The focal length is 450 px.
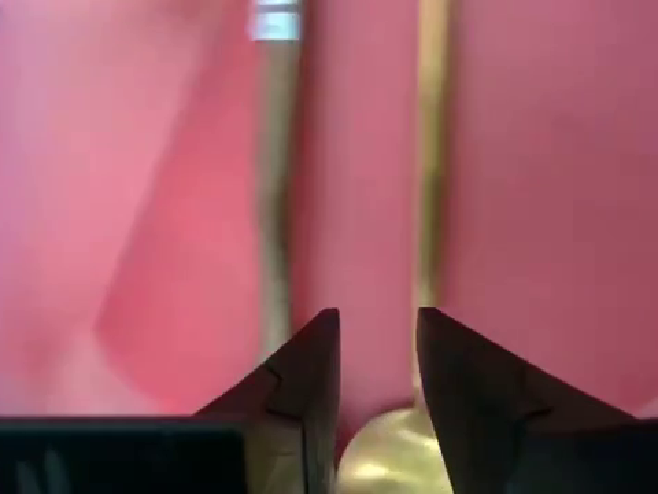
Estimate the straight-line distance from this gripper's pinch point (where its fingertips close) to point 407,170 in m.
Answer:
0.045

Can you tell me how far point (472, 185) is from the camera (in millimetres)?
121

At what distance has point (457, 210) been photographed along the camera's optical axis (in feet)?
0.399

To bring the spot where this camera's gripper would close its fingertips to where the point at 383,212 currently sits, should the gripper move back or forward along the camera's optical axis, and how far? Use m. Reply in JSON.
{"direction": "forward", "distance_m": 0.023}

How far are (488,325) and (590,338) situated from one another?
0.026 m

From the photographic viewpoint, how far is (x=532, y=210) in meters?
0.115

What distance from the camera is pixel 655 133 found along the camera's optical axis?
9.9cm

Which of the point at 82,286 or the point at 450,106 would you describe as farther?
the point at 82,286

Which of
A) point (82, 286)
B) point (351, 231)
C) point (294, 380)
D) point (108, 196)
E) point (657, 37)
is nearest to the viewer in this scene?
point (294, 380)

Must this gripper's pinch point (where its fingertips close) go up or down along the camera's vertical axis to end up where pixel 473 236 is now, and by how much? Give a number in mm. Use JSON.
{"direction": "up", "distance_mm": 22}

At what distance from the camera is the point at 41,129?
0.657 ft

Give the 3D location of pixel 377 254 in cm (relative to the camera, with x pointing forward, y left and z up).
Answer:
(13.6, -1.5, -0.2)

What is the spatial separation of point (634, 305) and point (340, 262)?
81 mm

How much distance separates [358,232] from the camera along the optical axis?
13.8 centimetres

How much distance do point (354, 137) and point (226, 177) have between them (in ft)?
0.168

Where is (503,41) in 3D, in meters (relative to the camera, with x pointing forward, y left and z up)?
(0.109, -0.043, 0.051)

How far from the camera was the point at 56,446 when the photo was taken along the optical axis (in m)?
0.035

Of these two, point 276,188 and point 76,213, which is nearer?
point 276,188

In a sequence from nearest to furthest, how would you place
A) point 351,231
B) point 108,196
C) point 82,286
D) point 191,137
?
point 351,231
point 191,137
point 108,196
point 82,286

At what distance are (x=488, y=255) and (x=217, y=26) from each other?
11.1cm

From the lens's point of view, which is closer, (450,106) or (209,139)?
(450,106)

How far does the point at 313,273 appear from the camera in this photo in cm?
14.9

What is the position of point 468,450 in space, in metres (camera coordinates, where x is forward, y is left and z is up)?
(0.074, -0.024, -0.035)

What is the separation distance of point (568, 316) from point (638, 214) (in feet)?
0.102

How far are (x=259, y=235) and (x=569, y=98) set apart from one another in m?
0.102

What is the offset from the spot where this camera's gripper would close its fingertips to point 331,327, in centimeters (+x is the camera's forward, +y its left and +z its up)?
(-1.8, 1.1, 0.2)

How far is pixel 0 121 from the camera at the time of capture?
213 millimetres
